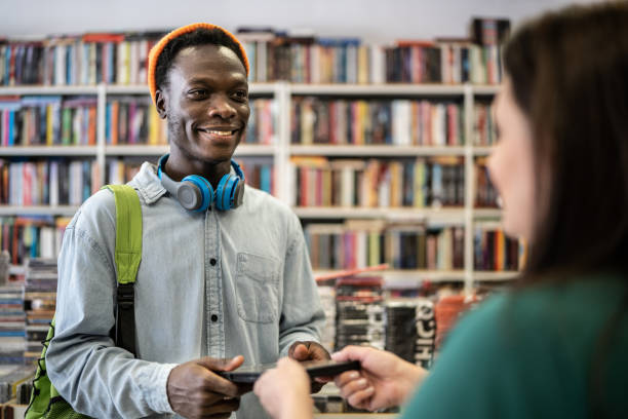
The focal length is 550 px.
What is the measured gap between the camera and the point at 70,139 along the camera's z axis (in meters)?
3.18

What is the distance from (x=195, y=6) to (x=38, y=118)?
1184 millimetres

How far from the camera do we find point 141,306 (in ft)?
3.57

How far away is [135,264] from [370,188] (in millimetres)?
2207

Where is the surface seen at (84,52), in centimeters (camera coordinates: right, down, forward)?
(-132, -90, 318)

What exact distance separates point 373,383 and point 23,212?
115 inches

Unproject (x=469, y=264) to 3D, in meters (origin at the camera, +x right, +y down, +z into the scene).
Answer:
(0.90, 0.32, 3.19)

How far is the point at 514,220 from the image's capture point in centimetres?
52

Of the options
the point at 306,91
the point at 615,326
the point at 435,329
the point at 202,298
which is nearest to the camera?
the point at 615,326

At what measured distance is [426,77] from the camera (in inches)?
126

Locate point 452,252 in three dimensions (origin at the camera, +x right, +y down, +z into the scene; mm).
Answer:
(795, 245, 3184)

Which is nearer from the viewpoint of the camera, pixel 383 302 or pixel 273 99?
pixel 383 302

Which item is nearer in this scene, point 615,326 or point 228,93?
point 615,326

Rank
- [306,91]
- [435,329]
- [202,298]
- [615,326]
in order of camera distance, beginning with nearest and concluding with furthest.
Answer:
[615,326], [202,298], [435,329], [306,91]

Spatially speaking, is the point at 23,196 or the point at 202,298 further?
the point at 23,196

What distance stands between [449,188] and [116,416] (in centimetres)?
247

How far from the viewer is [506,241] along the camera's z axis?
126 inches

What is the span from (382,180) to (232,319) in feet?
6.99

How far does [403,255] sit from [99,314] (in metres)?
2.33

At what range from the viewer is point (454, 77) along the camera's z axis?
321 cm

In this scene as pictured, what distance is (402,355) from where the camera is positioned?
1.71 metres

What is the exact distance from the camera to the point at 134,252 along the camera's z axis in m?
1.10

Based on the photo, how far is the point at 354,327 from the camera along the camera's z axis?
1794mm
